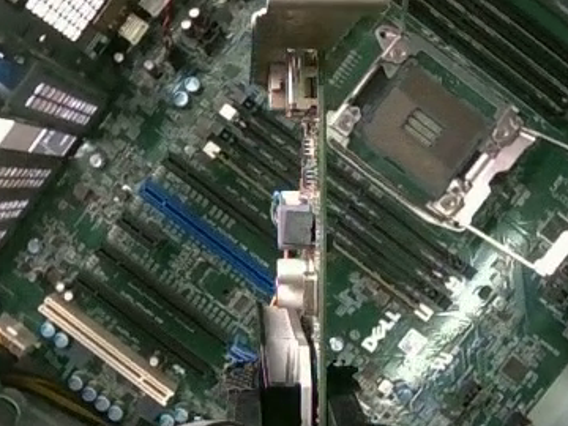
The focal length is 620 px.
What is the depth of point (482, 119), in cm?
33.1
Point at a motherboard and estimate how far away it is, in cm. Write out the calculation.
Pixel: (463, 302)
Endpoints: (116, 58), (548, 384)
Apparent span = sqrt((548 - 116)**2 + (384 - 58)**2) = 541 px
Physical span ~ 29.5 cm
Depth = focal length * physical span / apparent span = 620 * 29.5 / 541 = 33.8 cm
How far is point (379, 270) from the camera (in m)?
0.337
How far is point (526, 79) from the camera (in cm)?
33.2
